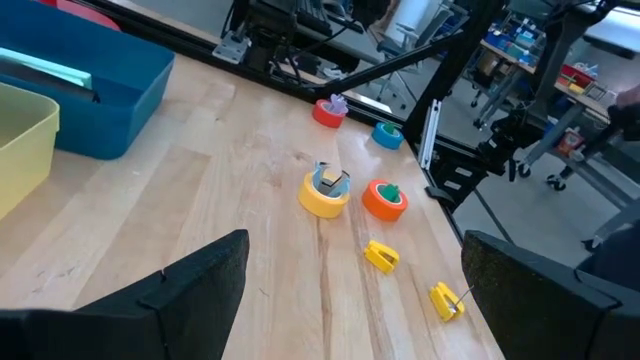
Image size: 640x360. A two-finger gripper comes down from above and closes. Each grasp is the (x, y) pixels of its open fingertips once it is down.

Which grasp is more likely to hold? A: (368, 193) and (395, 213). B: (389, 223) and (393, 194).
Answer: B

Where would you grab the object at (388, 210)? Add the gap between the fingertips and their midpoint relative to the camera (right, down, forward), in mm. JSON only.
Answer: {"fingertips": [[358, 186], [406, 219]], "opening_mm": 82, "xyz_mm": [85, 28, 465]}

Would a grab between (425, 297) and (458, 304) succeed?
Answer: Yes

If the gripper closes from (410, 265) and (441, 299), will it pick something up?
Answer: No

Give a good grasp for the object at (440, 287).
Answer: [[427, 286], [459, 324]]

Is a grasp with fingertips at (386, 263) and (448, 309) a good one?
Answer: No

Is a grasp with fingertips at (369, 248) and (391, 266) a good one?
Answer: No

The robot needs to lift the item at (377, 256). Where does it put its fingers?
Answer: [[351, 236], [408, 282]]

